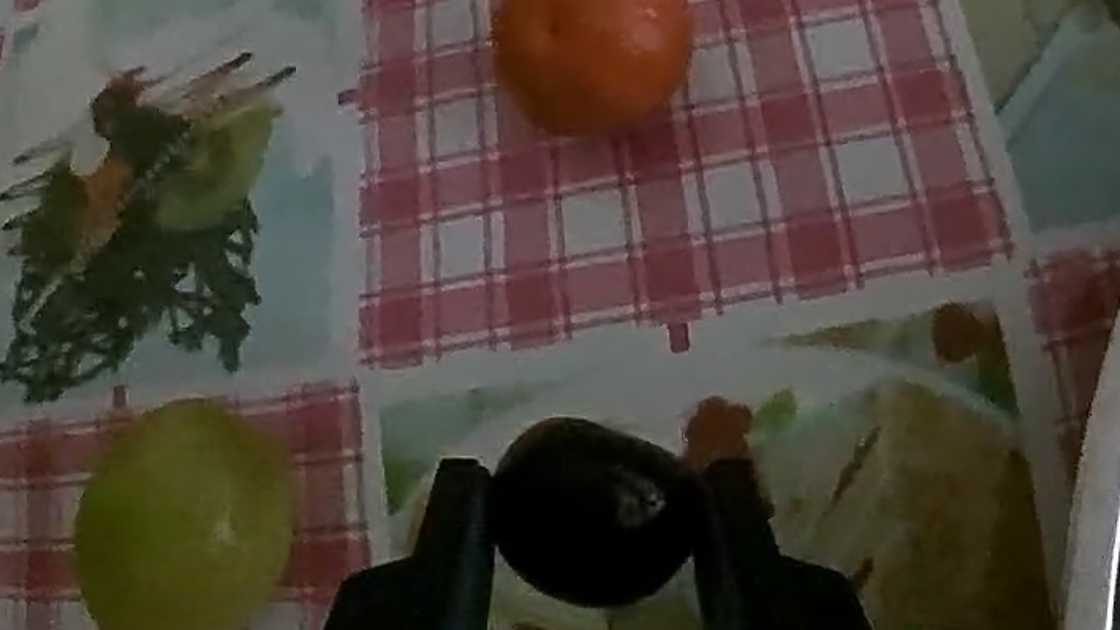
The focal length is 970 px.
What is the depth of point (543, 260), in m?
0.181
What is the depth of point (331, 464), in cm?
17.7
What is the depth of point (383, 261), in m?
0.189
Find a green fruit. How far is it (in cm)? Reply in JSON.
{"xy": [187, 497], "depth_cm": 14.7}
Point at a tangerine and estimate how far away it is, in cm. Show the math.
Pixel: (590, 34)
Edge pixels: (492, 34), (692, 34)
Span in pixels = 692 - 492 = 200 px
Actual span ≈ 3.5 cm
Distance from the camera = focal length * actual span / span in pixels = 970 * 3.5 / 200 = 17.0 cm
